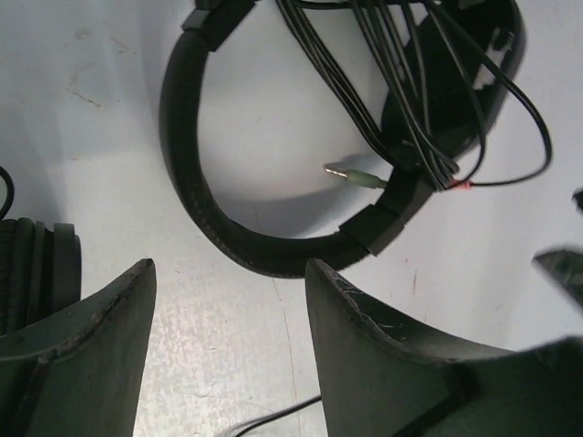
Which side should I shove the ear cup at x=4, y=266 from, right or left, so it slides out of the frame across the closer side edge?
A. right
B. left

A

If the image were mistakenly rotated a full 360 degrees, which side of centre would the ear cup land on, right or left?
A. left
B. right

A

If a second camera were placed far out along the first camera's view direction, facing back at it, which object would it see as more distant, the padded headband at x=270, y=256 or the ear cup?
A. the padded headband
B. the ear cup

B

Suppose scene points in front of the lens get negative z values. Which object's z is the maximum of the two, the padded headband or the ear cup?
A. the ear cup
B. the padded headband

A

